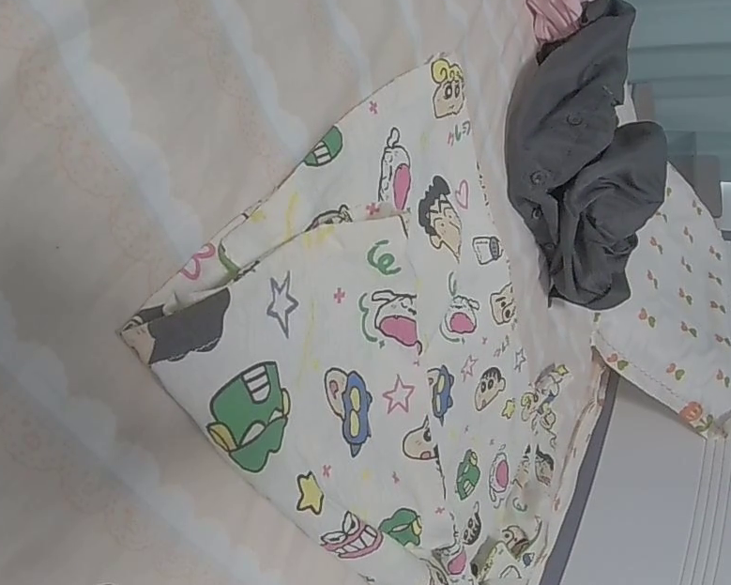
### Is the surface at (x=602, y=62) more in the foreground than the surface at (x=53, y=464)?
no

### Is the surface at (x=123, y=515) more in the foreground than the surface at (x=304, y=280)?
yes

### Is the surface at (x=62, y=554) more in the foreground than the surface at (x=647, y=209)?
yes

